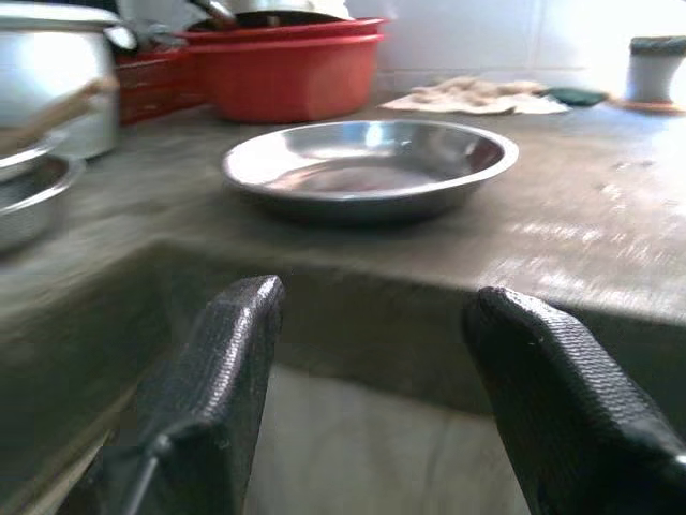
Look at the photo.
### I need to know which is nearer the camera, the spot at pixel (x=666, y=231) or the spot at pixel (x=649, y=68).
The spot at pixel (x=666, y=231).

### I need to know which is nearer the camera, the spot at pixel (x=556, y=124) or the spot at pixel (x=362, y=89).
The spot at pixel (x=556, y=124).

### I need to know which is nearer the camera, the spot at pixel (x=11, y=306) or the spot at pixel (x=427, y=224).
The spot at pixel (x=11, y=306).

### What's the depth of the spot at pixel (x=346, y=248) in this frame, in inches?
~8.7 in.

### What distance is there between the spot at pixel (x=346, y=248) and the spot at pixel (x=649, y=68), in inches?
~18.8 in.

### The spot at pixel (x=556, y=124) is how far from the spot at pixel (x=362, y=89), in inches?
~9.2 in.

